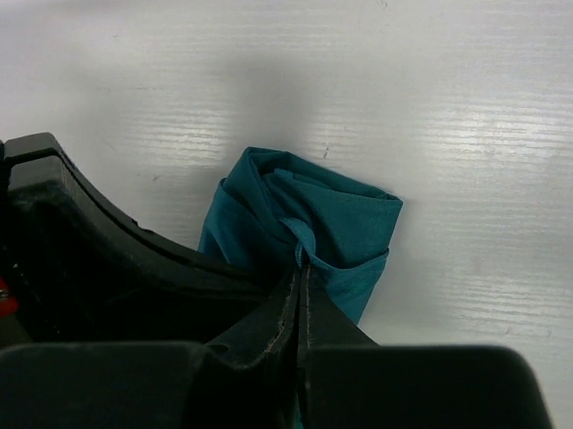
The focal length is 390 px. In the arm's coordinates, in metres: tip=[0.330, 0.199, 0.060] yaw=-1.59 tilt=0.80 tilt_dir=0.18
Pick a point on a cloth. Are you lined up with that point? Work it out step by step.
Cloth: pixel (282, 210)
Spot straight below the gripper: (321, 261)
Gap right in the image ~ -0.011 m
Gap up in the image ~ 0.025 m
Image right, in the arm's axes = (cos(yaw), sin(yaw)) = (cos(-1.59), sin(-1.59)) = (-0.019, -1.000)
Image up, in the arm's axes = (-sin(yaw), cos(yaw)) = (1.000, -0.019)
Move = gap right * image right + gap up * image up = -0.011 * (-0.019, -1.000) + 0.025 * (1.000, -0.019) = (0.025, 0.011) m
New position = tip + move = (0.330, 0.199) + (0.025, 0.011) = (0.355, 0.210) m
Distance to move = sqrt(0.025**2 + 0.011**2) = 0.027 m
Lined up (within 0.02 m)? 0.027 >= 0.02, so no
